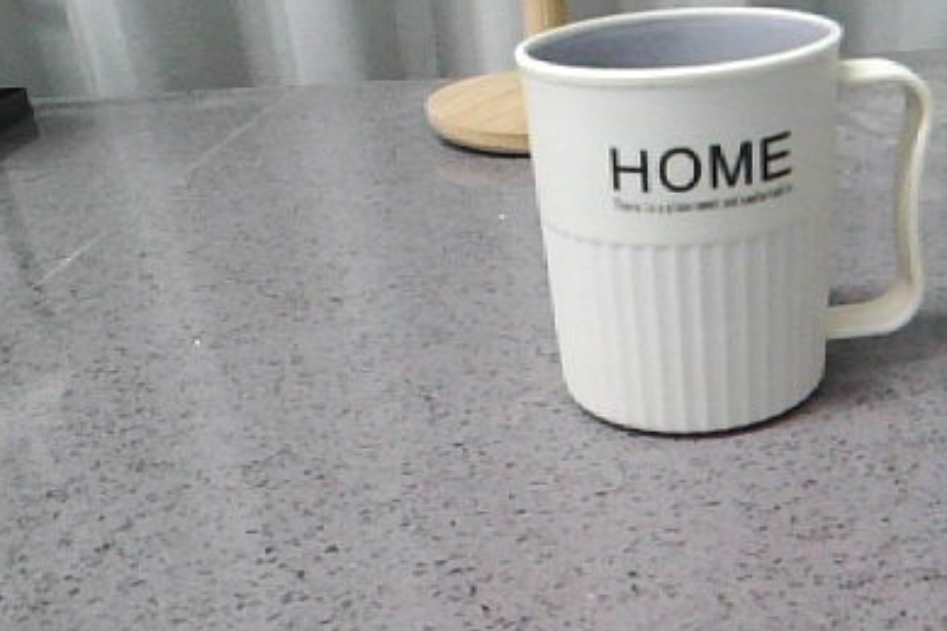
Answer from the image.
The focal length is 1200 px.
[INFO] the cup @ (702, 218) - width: 10.4 cm
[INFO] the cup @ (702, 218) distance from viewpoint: 29.0 cm
